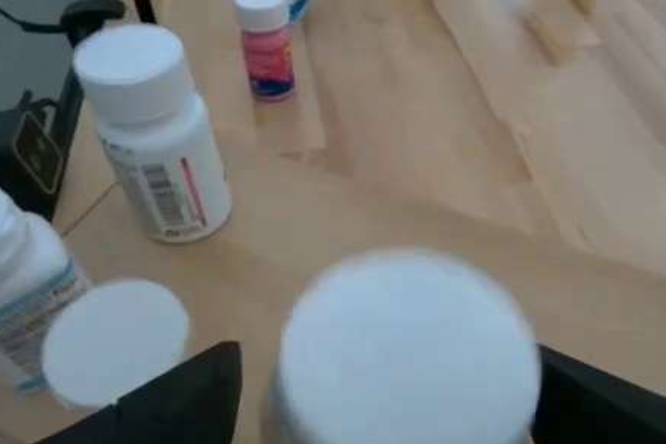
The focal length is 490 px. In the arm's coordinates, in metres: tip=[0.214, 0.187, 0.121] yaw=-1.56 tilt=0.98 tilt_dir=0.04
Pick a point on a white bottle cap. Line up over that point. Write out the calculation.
White bottle cap: pixel (120, 331)
Where the gripper would land: (385, 360)
Gap right in the image ≈ -0.077 m
Gap up in the image ≈ 0.023 m
Image right, in the arm's axes = (cos(yaw), sin(yaw)) = (cos(-1.56), sin(-1.56)) = (0.011, -1.000)
Image up, in the arm's axes = (-sin(yaw), cos(yaw)) = (1.000, 0.011)
Move = gap right · image right + gap up · image up = -0.077 · (0.011, -1.000) + 0.023 · (1.000, 0.011) = (0.022, 0.077) m
New position = tip + move = (0.214, 0.187) + (0.022, 0.077) = (0.236, 0.264) m
Length of the move = √(0.022² + 0.077²) = 0.080 m
Lined up before moving (within 0.02 m)? 0.080 ≥ 0.02, so no
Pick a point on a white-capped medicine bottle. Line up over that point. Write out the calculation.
White-capped medicine bottle: pixel (131, 62)
Where the gripper would land: (385, 360)
Gap right in the image ≈ -0.093 m
Gap up in the image ≈ 0.132 m
Image right, in the arm's axes = (cos(yaw), sin(yaw)) = (cos(-1.56), sin(-1.56)) = (0.011, -1.000)
Image up, in the arm's axes = (-sin(yaw), cos(yaw)) = (1.000, 0.011)
Move = gap right · image right + gap up · image up = -0.093 · (0.011, -1.000) + 0.132 · (1.000, 0.011) = (0.131, 0.094) m
New position = tip + move = (0.214, 0.187) + (0.131, 0.094) = (0.345, 0.281) m
Length of the move = √(0.131² + 0.094²) = 0.161 m
Lined up before moving (within 0.02 m)? 0.161 ≥ 0.02, so no
